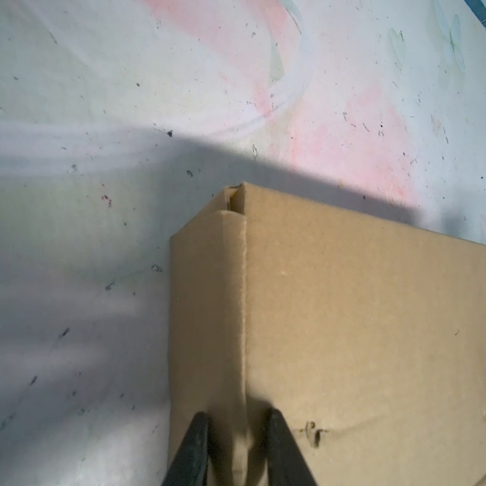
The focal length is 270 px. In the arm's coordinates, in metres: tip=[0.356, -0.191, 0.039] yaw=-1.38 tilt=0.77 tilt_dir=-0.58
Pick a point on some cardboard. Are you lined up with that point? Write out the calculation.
Cardboard: pixel (338, 312)
Spot straight below the gripper: (232, 423)
Error right in the picture ≈ 0.044 m
Error up in the picture ≈ 0.033 m
Picture right, in the arm's axes = (cos(yaw), sin(yaw)) = (cos(-1.38), sin(-1.38)) = (0.190, -0.982)
Picture up, in the arm's axes = (-sin(yaw), cos(yaw)) = (0.982, 0.190)
Move = error right · picture right + error up · picture up = 0.044 · (0.190, -0.982) + 0.033 · (0.982, 0.190) = (0.041, -0.037) m
New position = tip + move = (0.356, -0.191) + (0.041, -0.037) = (0.397, -0.228) m
Distance to move = √(0.041² + (-0.037)²) = 0.055 m
Lined up (within 0.02 m)? 0.055 ≥ 0.02, so no
